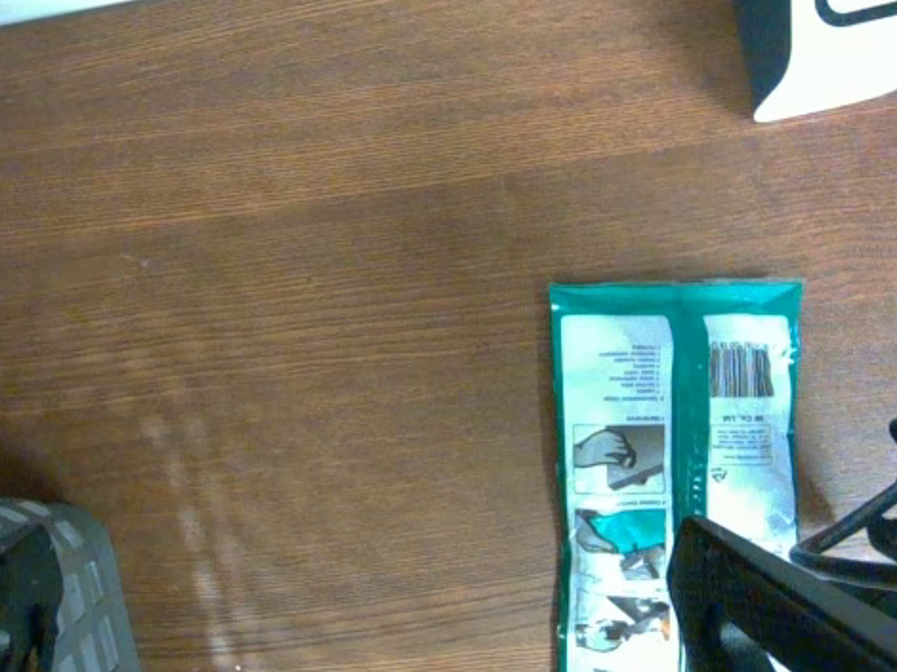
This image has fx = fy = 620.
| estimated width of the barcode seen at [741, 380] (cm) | 3.4 |
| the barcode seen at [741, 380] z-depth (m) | 0.345 |
